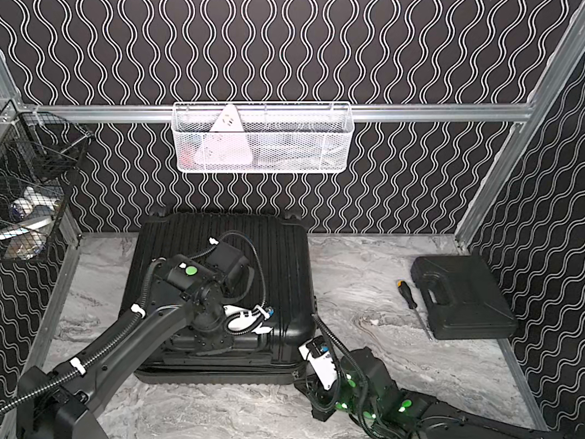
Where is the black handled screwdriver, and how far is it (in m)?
(405, 290), 1.082 m
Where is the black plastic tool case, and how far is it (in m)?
(462, 296), 1.020 m
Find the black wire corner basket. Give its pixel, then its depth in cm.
(11, 206), 85.6 cm
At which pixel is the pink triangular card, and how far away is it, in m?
(226, 144), 0.885 m
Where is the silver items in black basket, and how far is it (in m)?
(31, 214), 0.872 m
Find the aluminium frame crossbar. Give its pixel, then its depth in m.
(28, 111), 0.928 m
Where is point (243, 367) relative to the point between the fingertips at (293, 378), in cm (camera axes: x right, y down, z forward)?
-10.3, -2.5, -0.6
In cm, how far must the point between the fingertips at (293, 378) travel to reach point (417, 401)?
26.2
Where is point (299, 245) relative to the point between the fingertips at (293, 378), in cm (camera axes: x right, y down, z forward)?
2.1, -27.8, 7.8
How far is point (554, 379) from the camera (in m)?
0.886
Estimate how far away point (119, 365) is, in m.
0.474
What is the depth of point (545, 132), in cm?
93.2
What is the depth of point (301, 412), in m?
0.894
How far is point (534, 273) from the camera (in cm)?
95.8
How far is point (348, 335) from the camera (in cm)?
101.6
